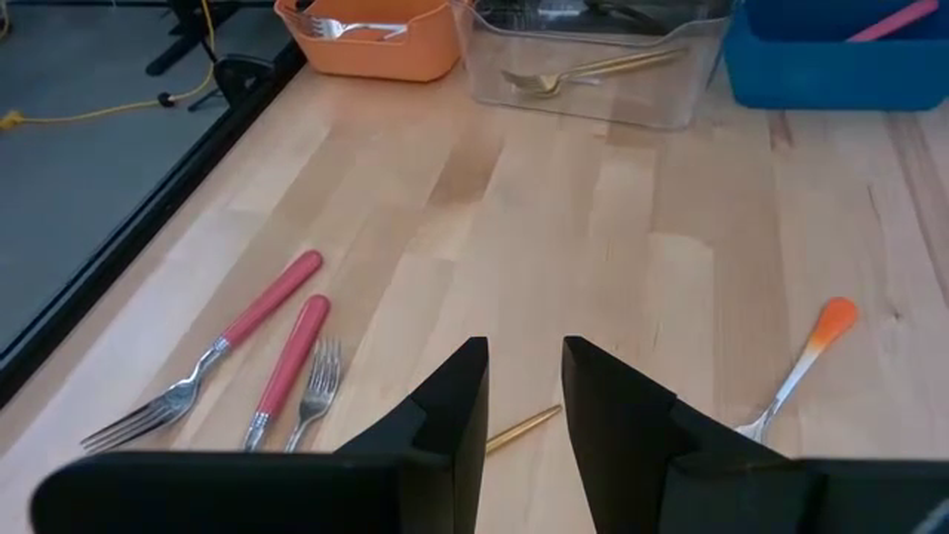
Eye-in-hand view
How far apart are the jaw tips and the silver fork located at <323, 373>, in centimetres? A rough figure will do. 26 cm
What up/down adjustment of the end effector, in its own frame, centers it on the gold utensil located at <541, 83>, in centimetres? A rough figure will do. 7 cm up
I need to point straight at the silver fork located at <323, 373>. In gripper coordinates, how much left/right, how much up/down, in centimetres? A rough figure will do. 12 cm left, then 12 cm down
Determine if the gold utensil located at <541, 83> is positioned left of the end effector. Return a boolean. false
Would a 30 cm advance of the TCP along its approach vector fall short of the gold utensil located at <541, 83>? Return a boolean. true
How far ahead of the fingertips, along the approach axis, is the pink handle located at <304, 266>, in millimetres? 267 mm
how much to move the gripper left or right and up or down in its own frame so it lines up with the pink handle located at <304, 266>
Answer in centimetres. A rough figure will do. 15 cm left, then 7 cm down
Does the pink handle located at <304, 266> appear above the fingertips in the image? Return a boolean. true
